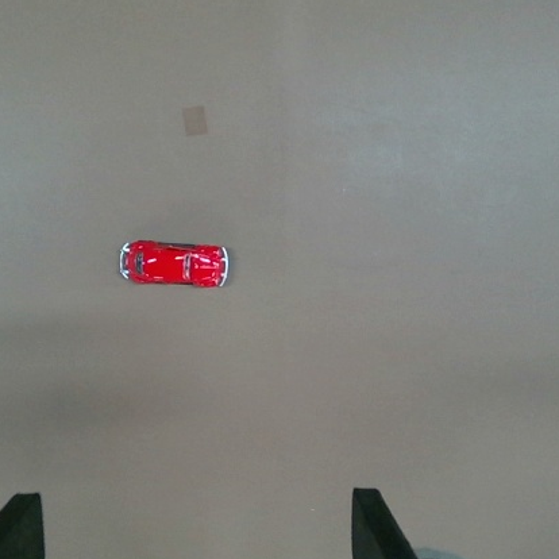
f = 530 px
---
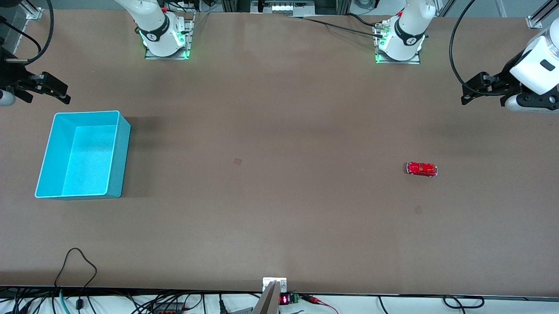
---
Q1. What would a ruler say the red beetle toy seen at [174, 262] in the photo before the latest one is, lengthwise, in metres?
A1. 0.121m

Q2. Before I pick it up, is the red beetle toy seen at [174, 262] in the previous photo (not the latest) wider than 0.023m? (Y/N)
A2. Y

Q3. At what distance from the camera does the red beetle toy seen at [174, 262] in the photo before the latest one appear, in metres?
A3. 0.557m

